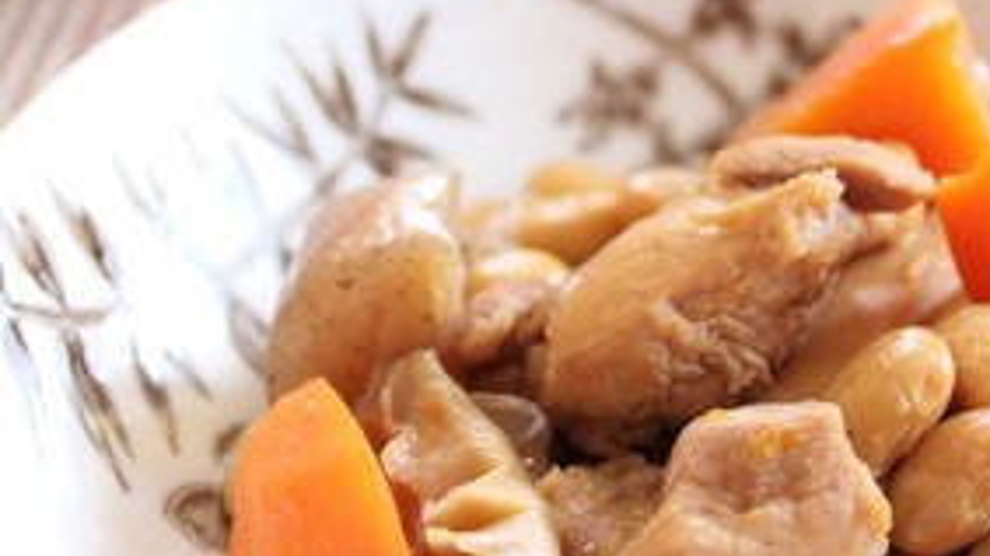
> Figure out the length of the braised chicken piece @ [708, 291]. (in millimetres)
35
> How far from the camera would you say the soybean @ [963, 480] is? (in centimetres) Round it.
27
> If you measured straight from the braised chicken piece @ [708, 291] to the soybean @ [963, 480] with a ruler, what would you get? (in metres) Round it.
0.03
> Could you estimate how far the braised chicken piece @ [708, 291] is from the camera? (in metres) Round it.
0.29
